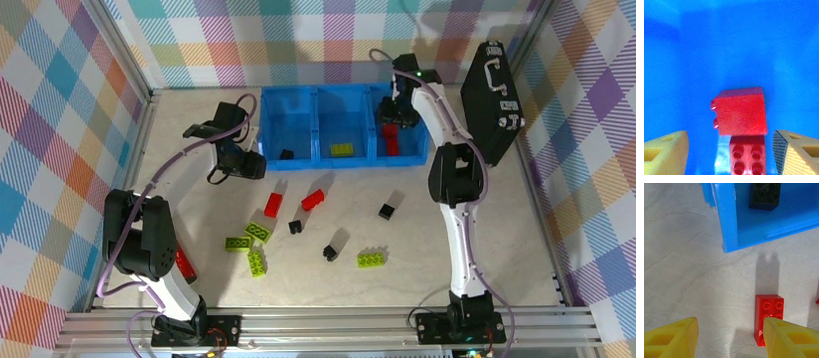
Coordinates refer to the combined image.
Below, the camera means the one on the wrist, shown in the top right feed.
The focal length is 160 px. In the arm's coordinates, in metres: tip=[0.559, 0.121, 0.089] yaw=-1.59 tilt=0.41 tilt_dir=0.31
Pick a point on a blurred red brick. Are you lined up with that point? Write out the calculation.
Blurred red brick: pixel (740, 111)
Where the gripper would land: (736, 121)
Gap right in the picture ≈ 0.003 m
Gap up in the picture ≈ 0.009 m
Picture right, in the arm's axes = (cos(yaw), sin(yaw)) = (cos(-1.59), sin(-1.59)) = (-0.019, -1.000)
Picture up, in the arm's axes = (-sin(yaw), cos(yaw)) = (1.000, -0.019)
Move = gap right * picture right + gap up * picture up = 0.003 * (-0.019, -1.000) + 0.009 * (1.000, -0.019) = (0.009, -0.003) m
Target = tip + move = (0.559, 0.121) + (0.009, -0.003) = (0.568, 0.118) m
Length of the move = sqrt(0.009^2 + (-0.003)^2) = 0.009 m
Lined up (within 0.02 m)? 0.009 < 0.02, so yes
